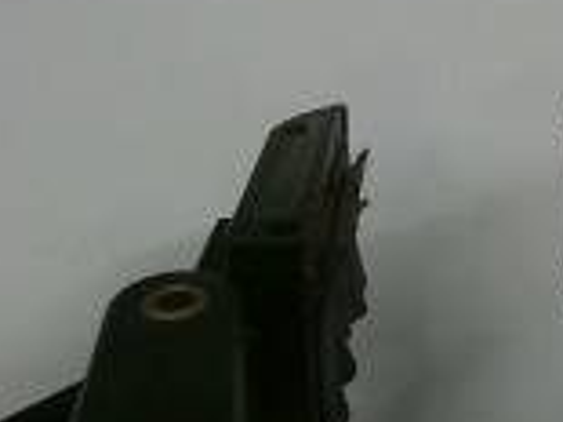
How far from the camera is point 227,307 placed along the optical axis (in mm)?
73

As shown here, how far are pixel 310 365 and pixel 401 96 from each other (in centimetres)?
9.3

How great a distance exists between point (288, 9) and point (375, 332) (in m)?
0.08

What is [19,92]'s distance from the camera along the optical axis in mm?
171

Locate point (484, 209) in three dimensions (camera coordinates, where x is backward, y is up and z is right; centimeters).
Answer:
(-14.6, 0.0, 3.8)

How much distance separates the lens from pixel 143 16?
0.589ft

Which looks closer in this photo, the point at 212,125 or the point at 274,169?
the point at 274,169

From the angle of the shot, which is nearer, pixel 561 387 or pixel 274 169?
pixel 274 169

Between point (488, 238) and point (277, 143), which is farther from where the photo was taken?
point (488, 238)

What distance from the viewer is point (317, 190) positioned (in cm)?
8.4

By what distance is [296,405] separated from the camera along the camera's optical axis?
8.1 centimetres

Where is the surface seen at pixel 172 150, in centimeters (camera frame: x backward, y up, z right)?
(-16.0, 1.2, -2.1)

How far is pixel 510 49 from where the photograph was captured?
0.540ft

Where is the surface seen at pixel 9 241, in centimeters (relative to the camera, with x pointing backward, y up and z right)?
(-15.3, -0.5, -4.9)

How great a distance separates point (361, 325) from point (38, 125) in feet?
0.26

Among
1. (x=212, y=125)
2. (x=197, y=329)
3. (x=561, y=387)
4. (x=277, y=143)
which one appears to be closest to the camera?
(x=197, y=329)

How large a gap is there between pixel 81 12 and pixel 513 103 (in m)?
0.10

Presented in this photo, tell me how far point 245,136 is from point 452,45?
4.9 cm

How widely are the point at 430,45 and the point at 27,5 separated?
9.2 centimetres

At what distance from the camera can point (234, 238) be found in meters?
0.08

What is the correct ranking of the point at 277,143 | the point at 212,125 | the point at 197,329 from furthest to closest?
the point at 212,125 > the point at 277,143 > the point at 197,329

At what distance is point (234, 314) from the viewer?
71 millimetres

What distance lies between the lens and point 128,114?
0.543 feet
